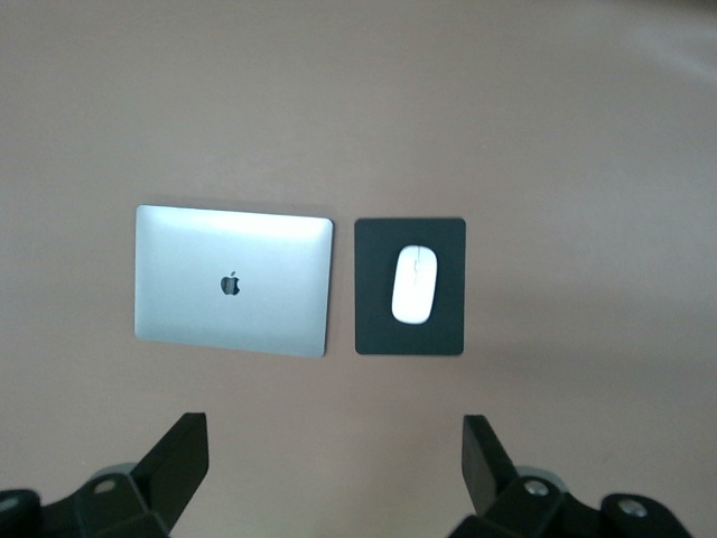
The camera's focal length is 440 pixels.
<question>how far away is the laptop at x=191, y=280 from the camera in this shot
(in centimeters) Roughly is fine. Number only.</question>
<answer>67</answer>
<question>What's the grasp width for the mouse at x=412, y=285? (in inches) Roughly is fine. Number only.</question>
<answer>2</answer>
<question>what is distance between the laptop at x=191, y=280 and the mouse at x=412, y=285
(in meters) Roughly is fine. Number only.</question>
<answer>0.34</answer>
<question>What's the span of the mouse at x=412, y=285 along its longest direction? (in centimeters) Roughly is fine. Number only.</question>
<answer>11</answer>
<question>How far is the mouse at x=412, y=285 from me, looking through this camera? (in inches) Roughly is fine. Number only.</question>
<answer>25</answer>
